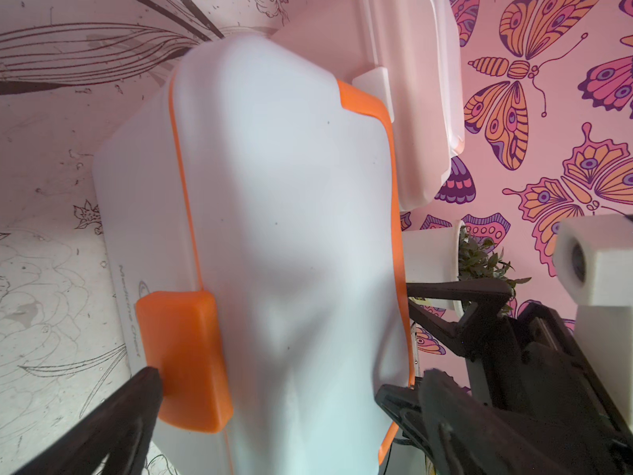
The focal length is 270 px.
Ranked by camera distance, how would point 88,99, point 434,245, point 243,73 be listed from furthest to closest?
point 434,245 > point 88,99 > point 243,73

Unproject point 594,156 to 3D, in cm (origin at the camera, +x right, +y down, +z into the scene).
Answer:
(48.9, -13.5, 51.7)

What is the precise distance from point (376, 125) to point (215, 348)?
0.477 feet

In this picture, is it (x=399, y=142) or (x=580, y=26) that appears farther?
(x=580, y=26)

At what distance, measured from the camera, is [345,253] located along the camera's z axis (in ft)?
0.434

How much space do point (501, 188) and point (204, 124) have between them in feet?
2.188

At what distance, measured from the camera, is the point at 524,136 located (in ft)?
1.840

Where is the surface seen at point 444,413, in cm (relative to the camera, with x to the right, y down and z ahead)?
(4.1, 5.3, 9.0)

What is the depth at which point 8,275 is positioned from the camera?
132 millimetres

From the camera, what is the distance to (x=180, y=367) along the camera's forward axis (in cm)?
9.0

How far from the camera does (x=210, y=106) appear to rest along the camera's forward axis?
81mm

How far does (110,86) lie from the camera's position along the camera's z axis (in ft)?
0.573

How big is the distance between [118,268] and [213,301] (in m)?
0.108

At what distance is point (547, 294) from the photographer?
583 millimetres

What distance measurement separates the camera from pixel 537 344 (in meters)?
0.175

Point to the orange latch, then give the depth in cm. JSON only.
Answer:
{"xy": [180, 353], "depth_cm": 8.9}

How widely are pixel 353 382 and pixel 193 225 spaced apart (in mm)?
106

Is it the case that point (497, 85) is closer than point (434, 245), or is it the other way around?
point (434, 245)
